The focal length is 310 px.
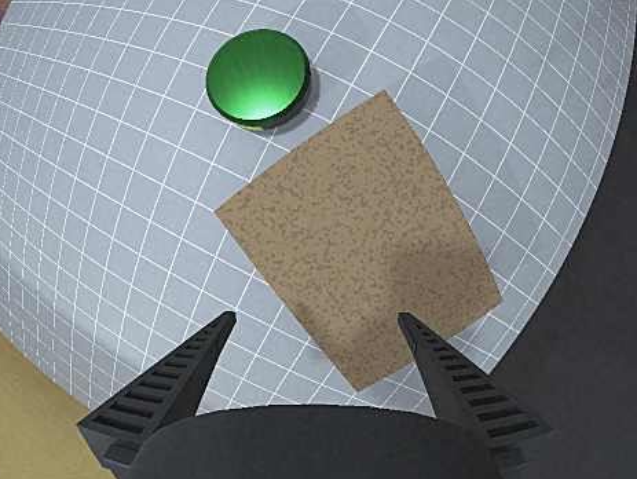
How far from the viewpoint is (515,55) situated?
0.752 ft

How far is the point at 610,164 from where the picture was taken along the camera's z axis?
1.627ft

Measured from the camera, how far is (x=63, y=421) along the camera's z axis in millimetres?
338

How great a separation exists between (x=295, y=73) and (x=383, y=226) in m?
0.135

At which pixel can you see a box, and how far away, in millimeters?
(363, 241), 232 millimeters

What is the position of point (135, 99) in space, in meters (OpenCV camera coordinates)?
(-0.180, -0.143, 0.247)

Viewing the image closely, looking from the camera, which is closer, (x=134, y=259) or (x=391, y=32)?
(x=391, y=32)

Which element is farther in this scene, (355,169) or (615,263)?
(615,263)

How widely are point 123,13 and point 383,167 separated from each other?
32.7 cm

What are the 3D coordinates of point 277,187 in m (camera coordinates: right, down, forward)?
(-0.031, -0.039, 0.225)

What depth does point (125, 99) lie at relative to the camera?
247 millimetres

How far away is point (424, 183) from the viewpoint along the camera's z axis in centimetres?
22.2

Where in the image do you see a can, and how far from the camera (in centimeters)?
(259,79), 21.2 centimeters

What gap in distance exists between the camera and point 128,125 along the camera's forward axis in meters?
0.253

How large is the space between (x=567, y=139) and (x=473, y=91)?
12.6 cm

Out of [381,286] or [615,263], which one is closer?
[381,286]

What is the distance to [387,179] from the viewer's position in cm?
22.2

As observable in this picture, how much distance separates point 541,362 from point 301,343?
550mm

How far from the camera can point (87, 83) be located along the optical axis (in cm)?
24.1
